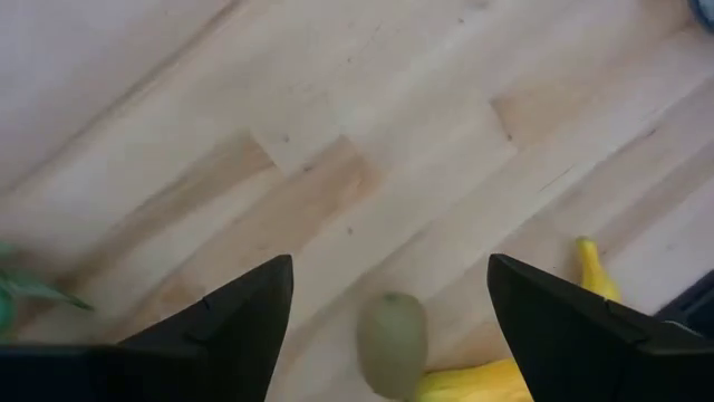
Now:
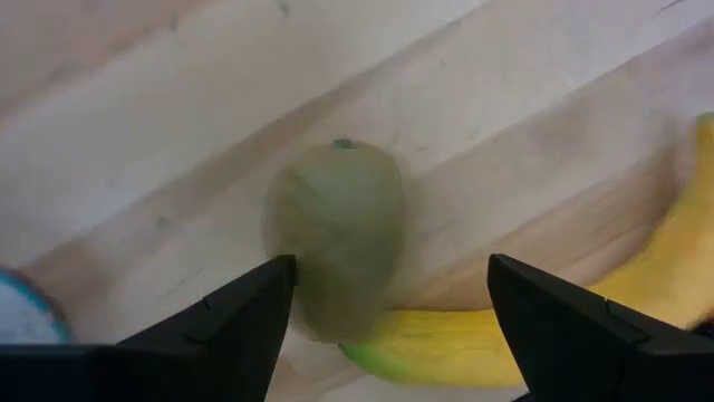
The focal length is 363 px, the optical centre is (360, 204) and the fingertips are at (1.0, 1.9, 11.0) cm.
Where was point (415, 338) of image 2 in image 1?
[445, 389]
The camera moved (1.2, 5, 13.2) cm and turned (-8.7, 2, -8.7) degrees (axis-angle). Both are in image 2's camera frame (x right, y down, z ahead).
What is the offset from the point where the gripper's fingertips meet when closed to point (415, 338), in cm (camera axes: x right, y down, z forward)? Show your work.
In image 1: (445, 389)
Lens distortion: small, but there's too little parallax to triangulate reliably
Estimated depth ≈ 14.3 cm
Right of the camera = (x − centre x) × depth / focal length = (415 − 360) × 14.3 / 363 = 2.2 cm
Down from the camera = (y − centre y) × depth / focal length = (338 − 204) × 14.3 / 363 = 5.3 cm
From the fingertips = (right, down, depth) − fingertips = (2.2, 5.3, 14.3) − (1.0, 1.9, 11.0) = (1.2, 3.4, 3.3) cm
Is that point where the fingertips would close? no
